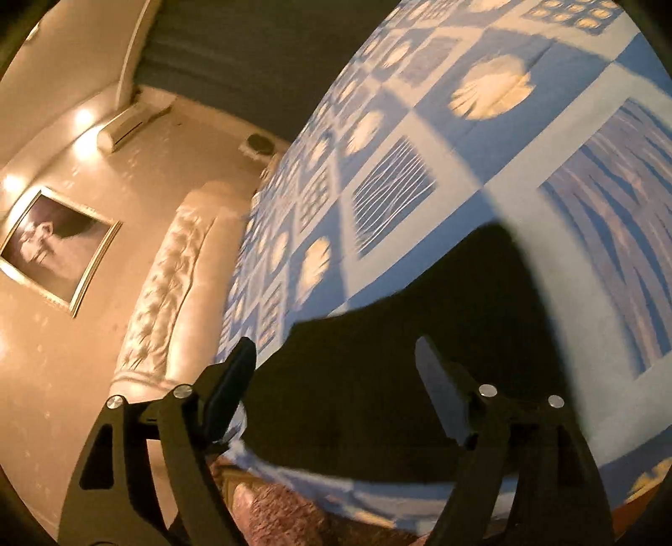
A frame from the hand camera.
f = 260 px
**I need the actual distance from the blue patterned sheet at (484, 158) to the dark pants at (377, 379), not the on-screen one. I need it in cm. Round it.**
It comes to 25 cm.

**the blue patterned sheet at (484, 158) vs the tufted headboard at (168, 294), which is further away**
The tufted headboard sits farther back.

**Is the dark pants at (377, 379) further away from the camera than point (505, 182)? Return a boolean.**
True

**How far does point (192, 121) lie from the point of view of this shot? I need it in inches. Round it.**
It's 101 in away.

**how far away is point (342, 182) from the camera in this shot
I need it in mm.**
Estimated at 515 mm.

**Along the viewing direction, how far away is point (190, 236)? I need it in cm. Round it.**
Roughly 158 cm.

